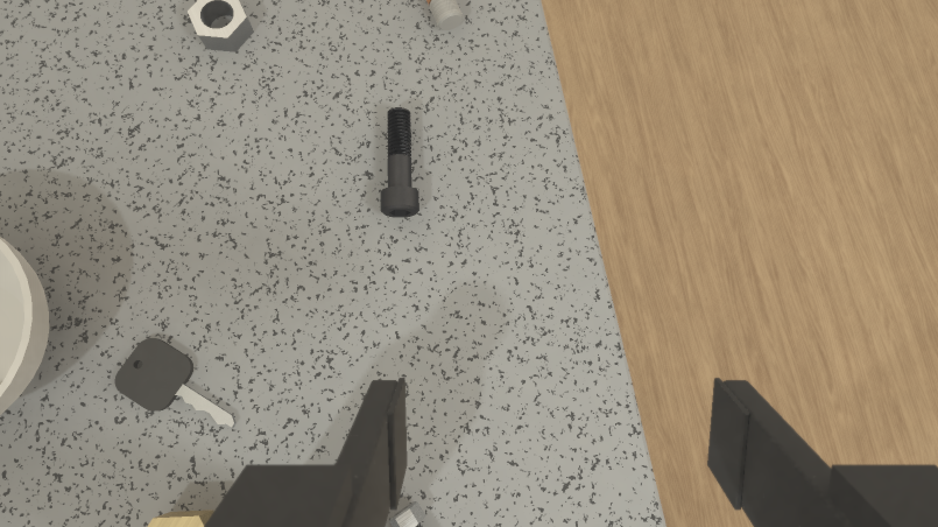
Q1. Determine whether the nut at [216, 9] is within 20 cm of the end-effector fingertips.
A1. no

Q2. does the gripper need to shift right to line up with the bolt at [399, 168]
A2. no

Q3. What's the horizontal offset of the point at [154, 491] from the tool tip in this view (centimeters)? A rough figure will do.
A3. 16 cm left

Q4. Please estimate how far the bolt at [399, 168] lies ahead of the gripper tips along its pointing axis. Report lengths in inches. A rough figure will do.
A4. roughly 7 in

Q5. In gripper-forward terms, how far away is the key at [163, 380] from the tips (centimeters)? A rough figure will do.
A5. roughly 14 cm

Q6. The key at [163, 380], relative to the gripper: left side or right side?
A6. left

